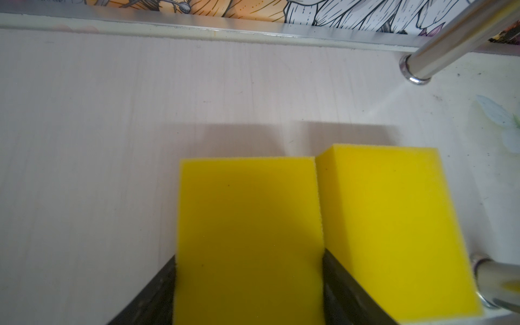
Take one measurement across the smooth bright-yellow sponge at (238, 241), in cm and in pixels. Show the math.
Real size ≈ 6.4 cm
Edge pixels: (178, 241), (323, 241)
Size in pixels = 323 − 178 = 145 px
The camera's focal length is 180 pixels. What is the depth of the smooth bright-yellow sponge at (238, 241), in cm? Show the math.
Depth = focal length × real size / size in pixels = 180 × 6.4 / 145 = 7.9 cm
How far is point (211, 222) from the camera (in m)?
0.080
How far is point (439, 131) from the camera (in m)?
0.153
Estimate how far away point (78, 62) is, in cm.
13.1
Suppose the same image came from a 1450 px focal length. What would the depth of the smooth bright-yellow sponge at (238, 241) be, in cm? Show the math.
Depth = focal length × real size / size in pixels = 1450 × 6.4 / 145 = 64.0 cm
